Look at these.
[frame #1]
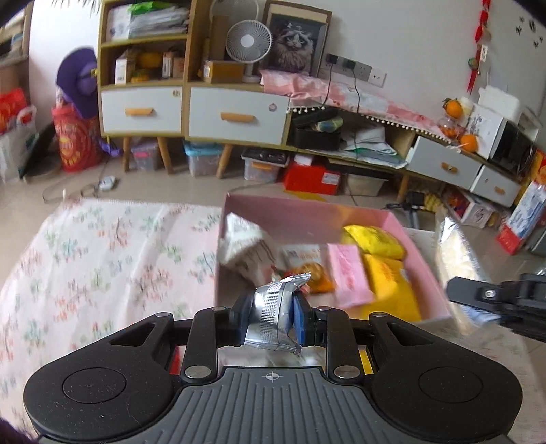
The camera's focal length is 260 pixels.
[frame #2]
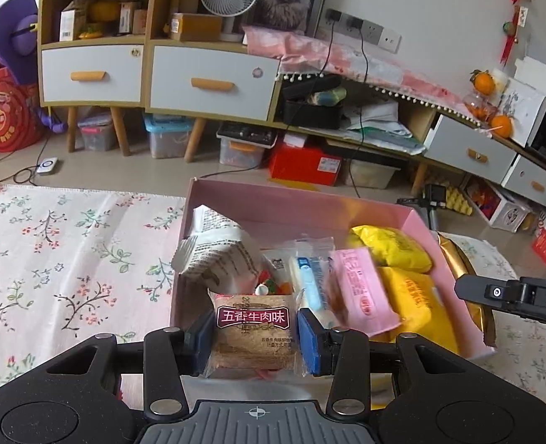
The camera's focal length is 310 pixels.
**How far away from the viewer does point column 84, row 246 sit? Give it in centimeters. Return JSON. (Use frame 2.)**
{"result_cm": 24.8}

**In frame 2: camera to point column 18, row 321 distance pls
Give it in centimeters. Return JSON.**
{"result_cm": 17.3}

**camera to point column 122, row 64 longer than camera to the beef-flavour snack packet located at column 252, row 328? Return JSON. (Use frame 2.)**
{"result": true}

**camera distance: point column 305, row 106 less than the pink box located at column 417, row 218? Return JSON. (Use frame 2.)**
{"result": false}

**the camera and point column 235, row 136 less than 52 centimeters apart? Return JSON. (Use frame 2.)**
{"result": false}

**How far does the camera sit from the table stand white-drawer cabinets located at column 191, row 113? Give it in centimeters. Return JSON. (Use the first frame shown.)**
{"result_cm": 82.6}

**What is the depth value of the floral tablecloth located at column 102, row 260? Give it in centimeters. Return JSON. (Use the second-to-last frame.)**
{"result_cm": 26.2}

